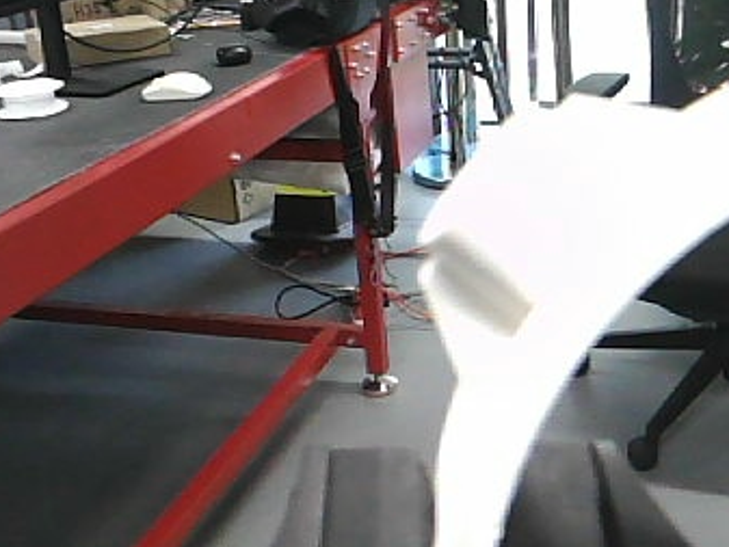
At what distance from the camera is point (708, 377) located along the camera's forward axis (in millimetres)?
1980

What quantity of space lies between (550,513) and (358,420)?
209.2 centimetres

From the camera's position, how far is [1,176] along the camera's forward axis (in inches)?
53.06

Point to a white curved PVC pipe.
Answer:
(673, 163)

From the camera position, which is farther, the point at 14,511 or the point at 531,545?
the point at 14,511

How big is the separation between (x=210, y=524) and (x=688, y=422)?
0.909 m

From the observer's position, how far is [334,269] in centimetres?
280.5

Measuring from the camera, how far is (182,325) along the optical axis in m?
2.358

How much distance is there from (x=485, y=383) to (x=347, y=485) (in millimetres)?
18

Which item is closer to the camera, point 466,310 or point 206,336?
point 466,310

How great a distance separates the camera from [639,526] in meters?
0.089

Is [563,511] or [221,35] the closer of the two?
[563,511]

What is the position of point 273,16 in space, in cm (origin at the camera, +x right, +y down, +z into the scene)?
(-16.4, -46.7, 193.8)

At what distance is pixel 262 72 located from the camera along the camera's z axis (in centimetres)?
177.5

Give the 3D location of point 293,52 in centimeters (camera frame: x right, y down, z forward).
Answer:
(-12.7, -39.4, 190.3)

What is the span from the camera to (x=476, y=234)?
0.109 metres

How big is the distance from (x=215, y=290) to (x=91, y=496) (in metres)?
0.841

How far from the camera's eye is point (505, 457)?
86mm
